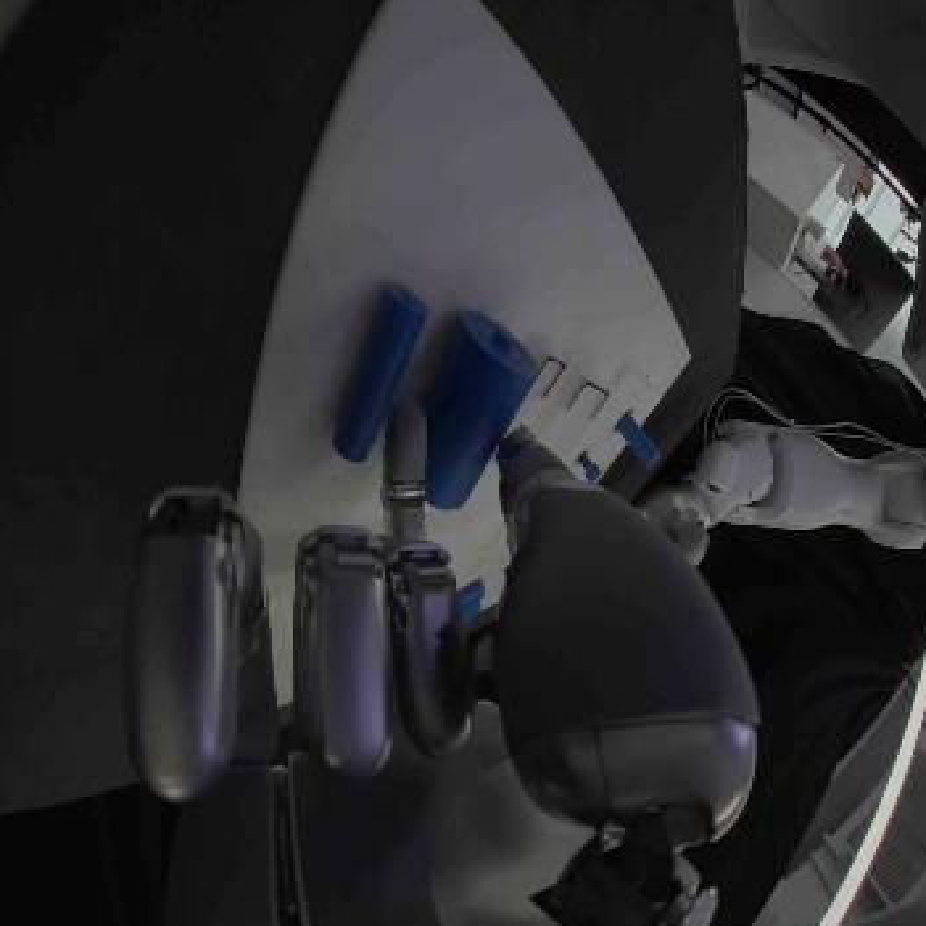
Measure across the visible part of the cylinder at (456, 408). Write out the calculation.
True size ≈ 2.8 cm
Opposite edges: (431, 396), (502, 431)
Size in pixels = √((502 − 431)² + (431 − 396)²) = 79 px
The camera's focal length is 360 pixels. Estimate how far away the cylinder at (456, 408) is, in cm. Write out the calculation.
Distance = focal length × true size ÷ size in pixels = 360 × 2.8 ÷ 79 = 12.8 cm
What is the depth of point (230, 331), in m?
0.081
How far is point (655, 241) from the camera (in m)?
0.161
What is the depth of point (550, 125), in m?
0.089
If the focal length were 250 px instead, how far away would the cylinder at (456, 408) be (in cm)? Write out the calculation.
Distance = focal length × true size ÷ size in pixels = 250 × 2.8 ÷ 79 = 8.9 cm
